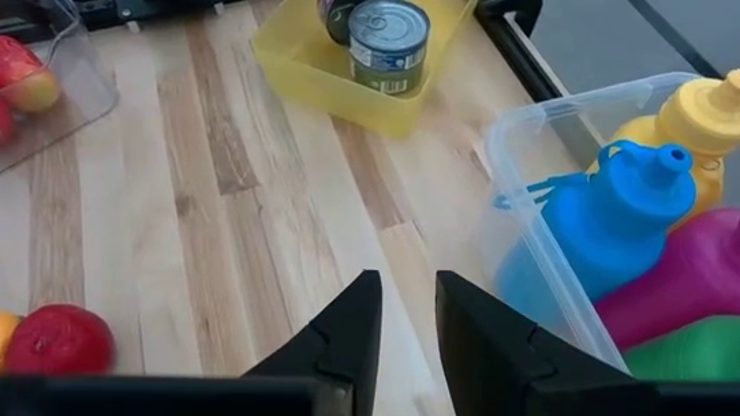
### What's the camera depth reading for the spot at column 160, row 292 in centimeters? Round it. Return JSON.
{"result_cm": 39}

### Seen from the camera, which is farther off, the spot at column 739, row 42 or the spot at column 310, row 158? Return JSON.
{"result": "spot at column 739, row 42"}

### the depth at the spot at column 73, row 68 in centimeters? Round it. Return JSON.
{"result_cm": 43}

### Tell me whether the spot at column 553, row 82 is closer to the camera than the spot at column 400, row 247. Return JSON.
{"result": false}

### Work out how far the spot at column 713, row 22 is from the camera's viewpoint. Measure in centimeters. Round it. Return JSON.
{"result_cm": 194}

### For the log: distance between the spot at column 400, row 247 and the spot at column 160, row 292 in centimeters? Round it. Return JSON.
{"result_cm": 22}

